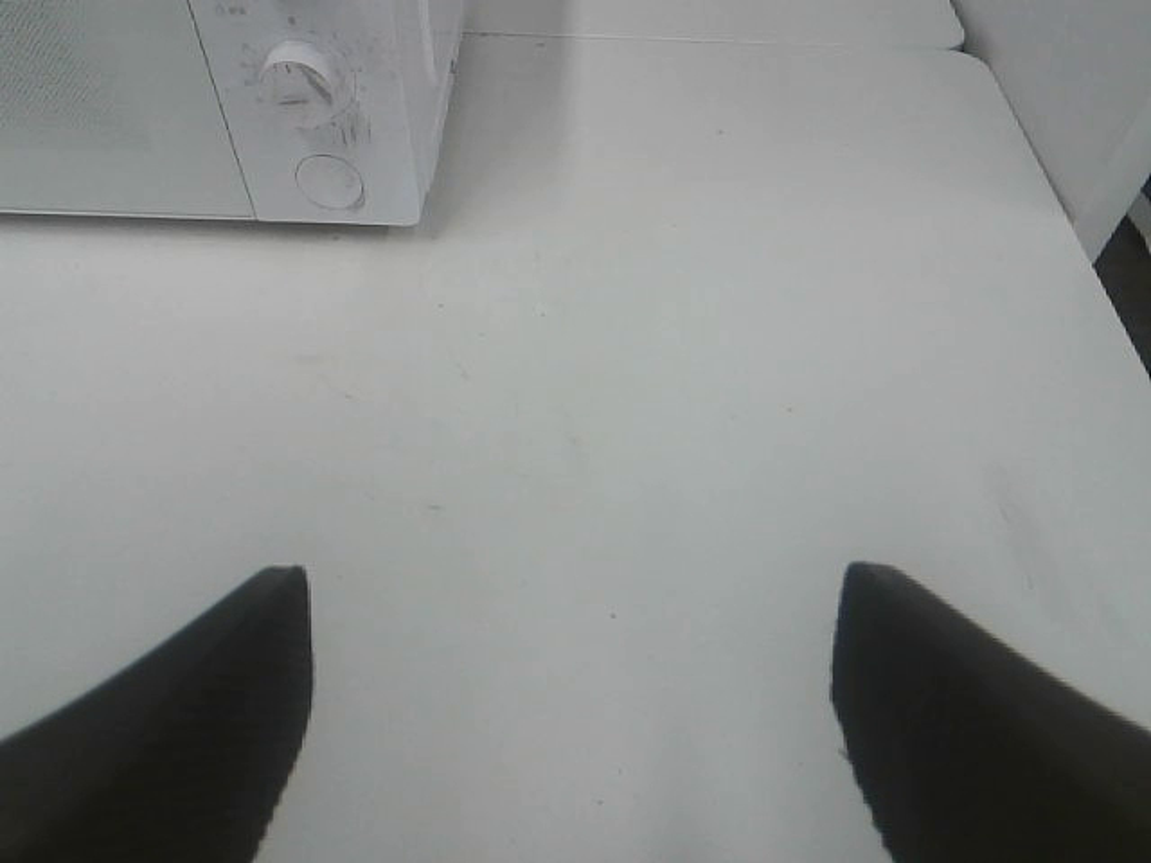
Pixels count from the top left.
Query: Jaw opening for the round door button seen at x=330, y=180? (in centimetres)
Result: Around 3.5cm across.
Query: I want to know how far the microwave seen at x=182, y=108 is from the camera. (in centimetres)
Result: 46.0cm or so.
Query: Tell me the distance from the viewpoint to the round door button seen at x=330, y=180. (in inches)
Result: Somewhere near 19.3in.
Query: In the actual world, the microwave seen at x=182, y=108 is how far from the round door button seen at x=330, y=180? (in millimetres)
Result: The distance is about 78mm.
